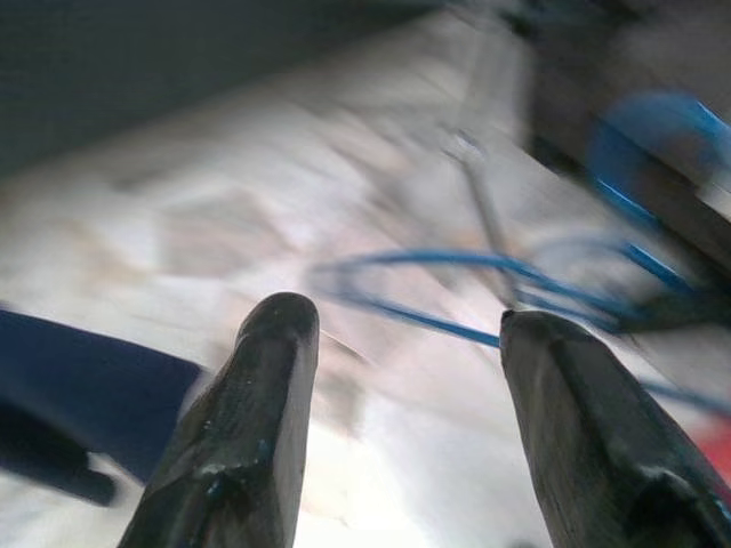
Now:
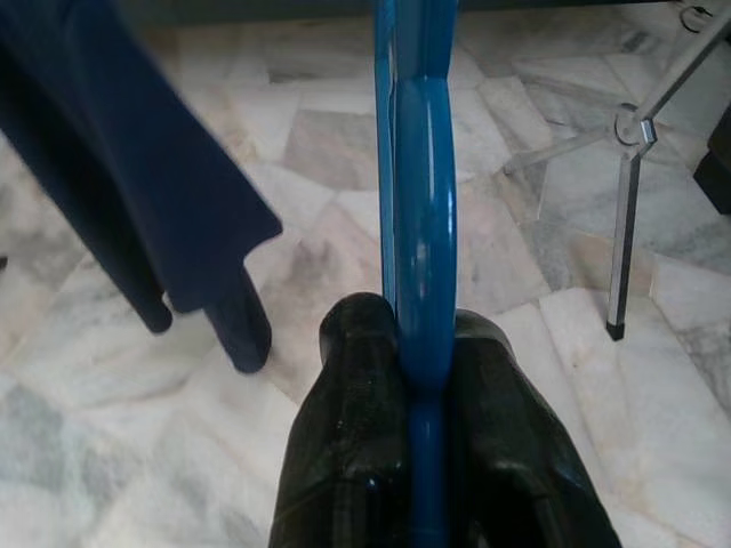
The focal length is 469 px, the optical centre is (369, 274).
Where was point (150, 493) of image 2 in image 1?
out of view
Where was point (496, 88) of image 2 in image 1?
[334, 127]
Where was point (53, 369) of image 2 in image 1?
out of view
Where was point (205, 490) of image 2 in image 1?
out of view
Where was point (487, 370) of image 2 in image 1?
on the gripper
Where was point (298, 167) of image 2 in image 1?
[179, 268]
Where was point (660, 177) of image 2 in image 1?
[497, 159]
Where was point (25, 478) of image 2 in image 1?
out of view
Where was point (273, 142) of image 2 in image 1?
[144, 252]
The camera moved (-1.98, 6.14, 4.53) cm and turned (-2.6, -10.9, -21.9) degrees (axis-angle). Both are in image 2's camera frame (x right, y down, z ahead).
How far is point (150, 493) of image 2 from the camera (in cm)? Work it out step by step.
Same point in image 1: out of view, so can't triangulate
Depth: about 68.7 cm
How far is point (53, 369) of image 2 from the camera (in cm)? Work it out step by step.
Same point in image 1: out of view, so can't triangulate
Depth: about 79.0 cm
